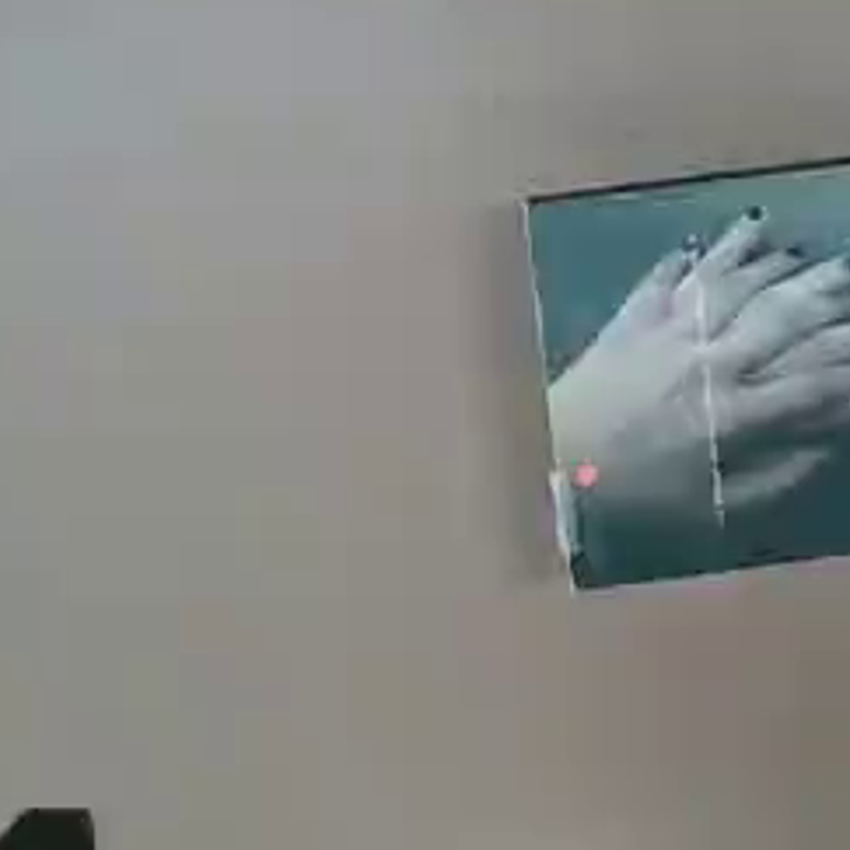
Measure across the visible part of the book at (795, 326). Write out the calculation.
Actual size: about 16.1 cm
Opposite edges: (779, 170), (820, 553)
Apparent size = sqrt((820 - 779)^2 + (553 - 170)^2) = 385 px
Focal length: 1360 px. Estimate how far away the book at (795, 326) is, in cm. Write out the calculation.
Depth = focal length * actual size / apparent size = 1360 * 16.1 / 385 = 56.9 cm
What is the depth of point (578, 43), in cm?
55.7
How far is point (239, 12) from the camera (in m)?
0.556
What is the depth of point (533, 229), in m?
0.541
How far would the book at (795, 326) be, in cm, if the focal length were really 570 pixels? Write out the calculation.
Depth = focal length * actual size / apparent size = 570 * 16.1 / 385 = 23.8 cm
